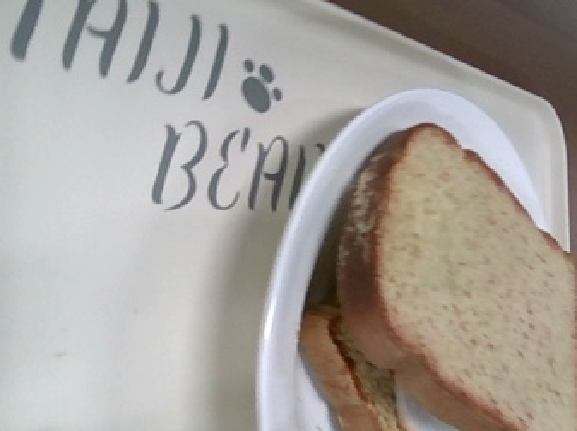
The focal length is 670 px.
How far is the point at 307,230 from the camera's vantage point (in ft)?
0.729

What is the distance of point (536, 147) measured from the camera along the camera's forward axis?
429 millimetres

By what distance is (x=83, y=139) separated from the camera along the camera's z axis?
0.201 metres

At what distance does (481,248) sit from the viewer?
255 mm

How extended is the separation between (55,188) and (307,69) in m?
0.119

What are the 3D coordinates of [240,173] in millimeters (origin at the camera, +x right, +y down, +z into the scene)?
(-17, -15, 243)

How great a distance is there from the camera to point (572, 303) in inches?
11.55

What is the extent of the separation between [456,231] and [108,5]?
0.143 metres

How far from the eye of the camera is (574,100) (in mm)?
494

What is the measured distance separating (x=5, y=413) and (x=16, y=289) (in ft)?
0.105

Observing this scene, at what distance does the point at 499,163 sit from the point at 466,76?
70 mm

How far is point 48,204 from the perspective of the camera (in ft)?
0.631

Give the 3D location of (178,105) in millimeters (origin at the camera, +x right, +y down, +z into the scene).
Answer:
(-36, -37, 226)

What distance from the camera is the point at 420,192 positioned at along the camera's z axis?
0.239m

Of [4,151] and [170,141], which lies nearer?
[4,151]

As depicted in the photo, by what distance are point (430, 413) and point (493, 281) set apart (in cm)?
5.7

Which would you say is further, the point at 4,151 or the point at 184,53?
the point at 184,53

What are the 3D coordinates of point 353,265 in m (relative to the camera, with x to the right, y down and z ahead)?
(0.022, 0.017, 0.221)

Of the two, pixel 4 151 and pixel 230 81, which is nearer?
pixel 4 151

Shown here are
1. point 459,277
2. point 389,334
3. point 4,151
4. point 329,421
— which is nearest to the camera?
point 4,151

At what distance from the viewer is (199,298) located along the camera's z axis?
0.226m

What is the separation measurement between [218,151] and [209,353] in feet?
0.229

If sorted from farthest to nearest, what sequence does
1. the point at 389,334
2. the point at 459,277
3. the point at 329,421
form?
the point at 329,421 > the point at 459,277 > the point at 389,334
